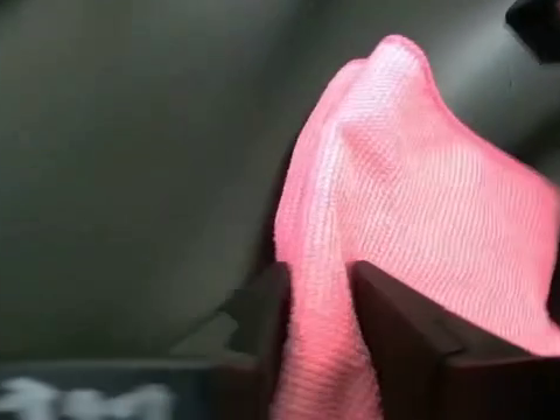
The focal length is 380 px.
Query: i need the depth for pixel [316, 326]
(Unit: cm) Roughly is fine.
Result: roughly 10 cm
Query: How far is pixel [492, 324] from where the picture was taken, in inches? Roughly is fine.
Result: roughly 5 in
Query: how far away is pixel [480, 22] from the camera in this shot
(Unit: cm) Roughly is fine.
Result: roughly 22 cm
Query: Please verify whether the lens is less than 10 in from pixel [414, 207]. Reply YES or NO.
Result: YES
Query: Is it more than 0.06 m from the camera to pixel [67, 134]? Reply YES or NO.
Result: YES
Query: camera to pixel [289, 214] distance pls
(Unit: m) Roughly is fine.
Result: roughly 0.12 m
